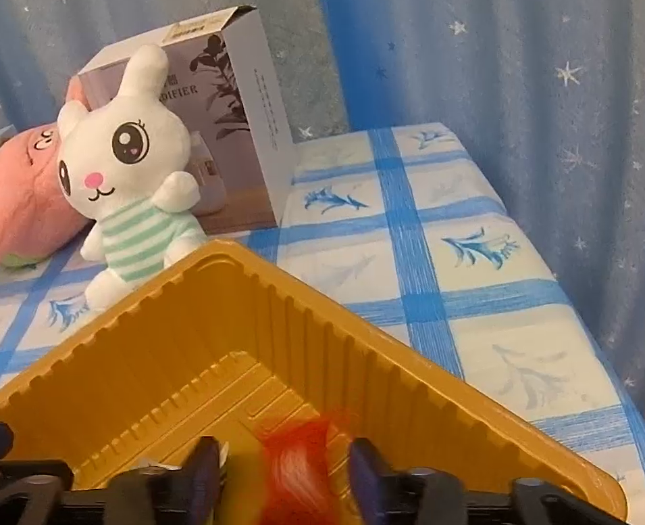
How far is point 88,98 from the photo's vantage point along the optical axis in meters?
0.385

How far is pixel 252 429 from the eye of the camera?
0.894ft

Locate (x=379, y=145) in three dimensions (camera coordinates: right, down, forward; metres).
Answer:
(0.064, -0.130, 0.550)

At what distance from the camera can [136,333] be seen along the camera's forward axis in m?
0.283

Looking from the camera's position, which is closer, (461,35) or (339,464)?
(339,464)

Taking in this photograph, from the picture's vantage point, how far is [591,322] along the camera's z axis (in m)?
0.659

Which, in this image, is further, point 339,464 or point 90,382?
point 90,382

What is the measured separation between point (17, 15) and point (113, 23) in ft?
0.484

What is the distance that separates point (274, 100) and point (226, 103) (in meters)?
0.104

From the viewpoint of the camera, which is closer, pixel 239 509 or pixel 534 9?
pixel 239 509

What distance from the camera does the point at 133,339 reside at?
0.283 metres

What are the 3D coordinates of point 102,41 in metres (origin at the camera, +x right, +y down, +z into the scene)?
(-0.299, -0.321, 0.618)

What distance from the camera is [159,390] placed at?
0.296 m

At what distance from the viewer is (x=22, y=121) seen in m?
0.710

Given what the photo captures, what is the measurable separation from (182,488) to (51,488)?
25mm

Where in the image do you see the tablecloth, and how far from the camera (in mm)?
[454,266], 360 mm

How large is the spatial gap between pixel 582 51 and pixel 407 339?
0.404 metres

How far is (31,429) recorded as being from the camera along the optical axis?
0.809 feet
